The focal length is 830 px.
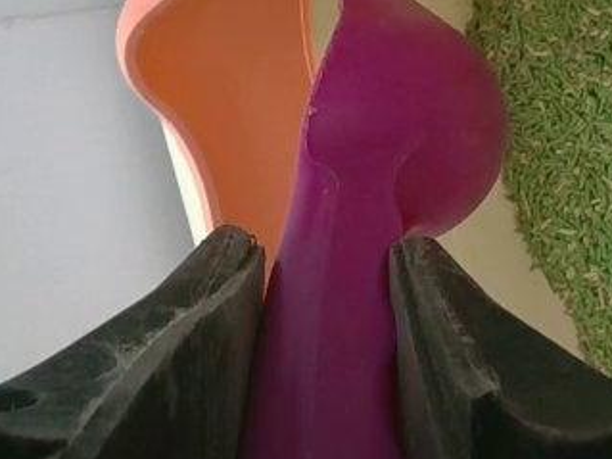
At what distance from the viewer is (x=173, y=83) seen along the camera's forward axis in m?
0.279

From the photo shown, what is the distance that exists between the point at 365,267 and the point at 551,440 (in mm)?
91

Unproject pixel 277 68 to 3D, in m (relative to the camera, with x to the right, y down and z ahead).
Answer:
(-0.011, -0.062, 0.315)

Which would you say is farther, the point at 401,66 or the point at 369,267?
the point at 401,66

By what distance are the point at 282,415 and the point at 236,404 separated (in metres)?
0.019

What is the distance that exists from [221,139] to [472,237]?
0.387 ft

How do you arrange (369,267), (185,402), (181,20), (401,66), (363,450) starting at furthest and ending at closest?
(181,20) → (401,66) → (369,267) → (363,450) → (185,402)

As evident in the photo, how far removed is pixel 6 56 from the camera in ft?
3.025

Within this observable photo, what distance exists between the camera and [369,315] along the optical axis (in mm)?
141

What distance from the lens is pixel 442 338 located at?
9.7 centimetres

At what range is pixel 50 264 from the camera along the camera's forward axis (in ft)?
2.998

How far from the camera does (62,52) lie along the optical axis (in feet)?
3.098

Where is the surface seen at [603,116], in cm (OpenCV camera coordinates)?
(10.7, -4.1, 29.2)

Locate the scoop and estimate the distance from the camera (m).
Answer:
(376, 152), 0.170 m

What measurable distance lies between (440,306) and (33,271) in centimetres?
85.8

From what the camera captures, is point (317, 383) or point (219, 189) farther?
point (219, 189)

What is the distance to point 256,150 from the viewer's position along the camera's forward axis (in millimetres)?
306

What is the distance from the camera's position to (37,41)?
0.935m
